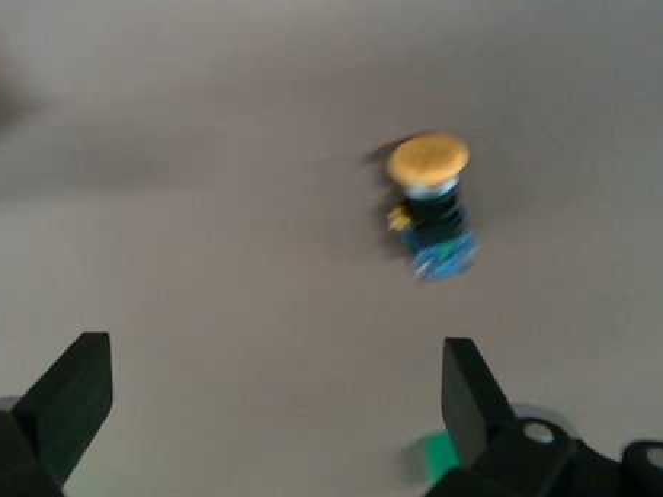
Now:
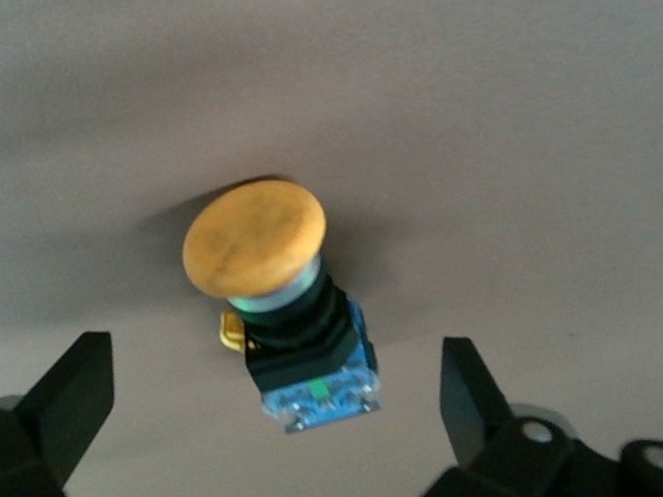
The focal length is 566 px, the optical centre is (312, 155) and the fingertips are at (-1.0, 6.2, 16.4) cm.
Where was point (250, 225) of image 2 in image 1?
[428, 153]
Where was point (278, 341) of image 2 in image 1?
[429, 218]
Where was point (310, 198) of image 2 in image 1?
[456, 143]
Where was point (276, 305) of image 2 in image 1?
[431, 197]
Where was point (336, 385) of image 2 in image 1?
[453, 250]
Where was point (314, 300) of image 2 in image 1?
[449, 197]
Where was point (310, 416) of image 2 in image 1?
[435, 270]
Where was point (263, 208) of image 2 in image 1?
[433, 147]
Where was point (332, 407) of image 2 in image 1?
[447, 265]
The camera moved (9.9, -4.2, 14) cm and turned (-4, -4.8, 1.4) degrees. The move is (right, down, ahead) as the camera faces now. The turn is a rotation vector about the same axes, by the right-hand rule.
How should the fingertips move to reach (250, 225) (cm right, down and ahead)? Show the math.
Same point in image 1: (428, 153)
Lens distortion: small
With the camera's turn undone = (428, 153) rotated by (4, 4.8, -1.4) degrees = (478, 109)
Shift in x = 478 − 250 = 228 px
Pixels from centre = 478 − 312 = 166 px
Depth = (focal length × move right − pixels from centre × move ahead) / shift = (566 × 9.9 − 166 × 14) / 228 = (5603.4 − 2324) / 228 = 3279.4 / 228 = 14.4 cm
Right of the camera = (x − centre x) × depth / focal length = (250 − 312) × 14.4 / 566 = -1.6 cm
Down from the camera = (y − centre y) × depth / focal length = (225 − 155) × 14.4 / 566 = 1.8 cm
From the fingertips = (right, down, depth) − fingertips = (-1.6, 1.8, 14.4) − (-1.0, 6.2, 16.4) = (-0.6, -4.4, -2.0) cm
Is that point where the fingertips would close? no
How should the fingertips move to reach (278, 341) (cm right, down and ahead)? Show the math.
Same point in image 1: (429, 218)
Lens distortion: small
With the camera's turn undone = (429, 218) rotated by (4, 4.8, -1.4) degrees = (480, 176)
Shift in x = 480 − 278 = 202 px
Pixels from centre = 480 − 312 = 168 px
Depth = (focal length × move right − pixels from centre × move ahead) / shift = (566 × 9.9 − 168 × 14) / 202 = (5603.4 − 2352) / 202 = 3251.4 / 202 = 16.1 cm
Right of the camera = (x − centre x) × depth / focal length = (278 − 312) × 16.1 / 566 = -1.0 cm
Down from the camera = (y − centre y) × depth / focal length = (341 − 155) × 16.1 / 566 = 5.3 cm
From the fingertips = (right, down, depth) − fingertips = (-1.0, 5.3, 16.1) − (-1.0, 6.2, 16.4) = (0.0, -0.9, -0.3) cm
Is that point where the fingertips would close? yes
